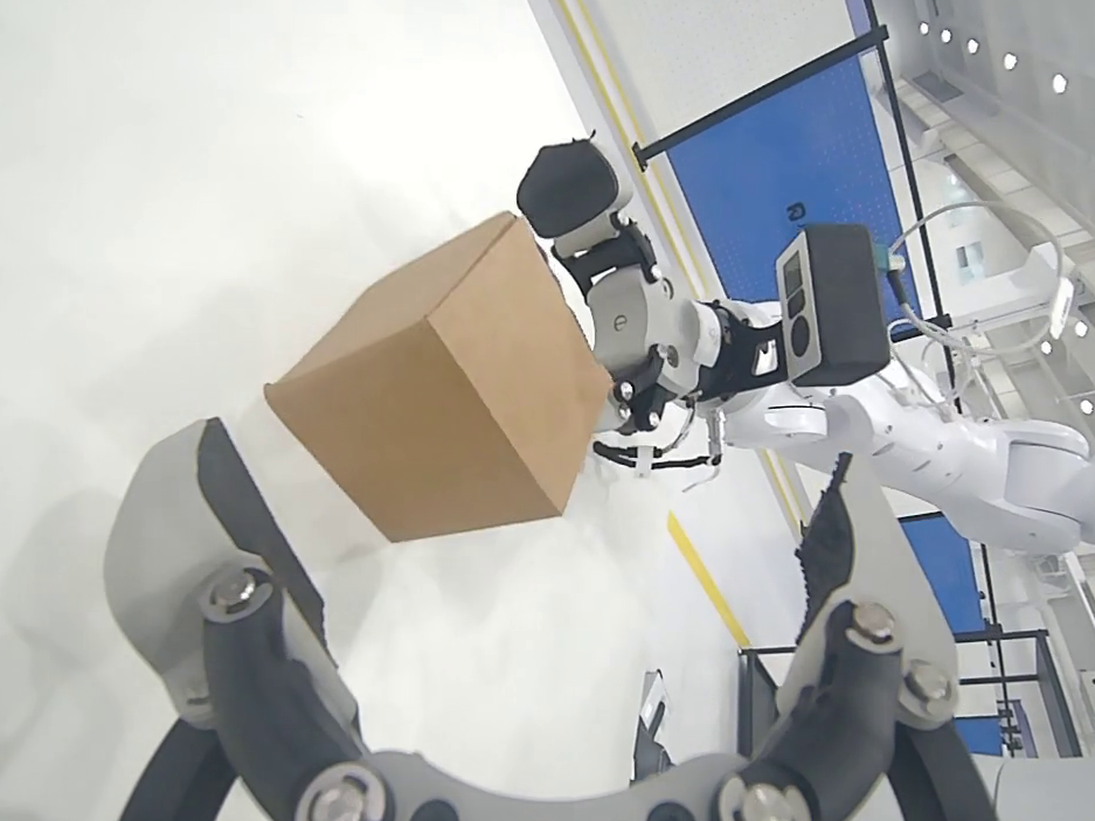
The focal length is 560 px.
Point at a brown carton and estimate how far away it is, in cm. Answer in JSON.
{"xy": [454, 397], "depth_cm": 17.0}
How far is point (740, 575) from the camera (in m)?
2.73
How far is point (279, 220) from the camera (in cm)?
21.7
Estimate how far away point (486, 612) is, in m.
0.27
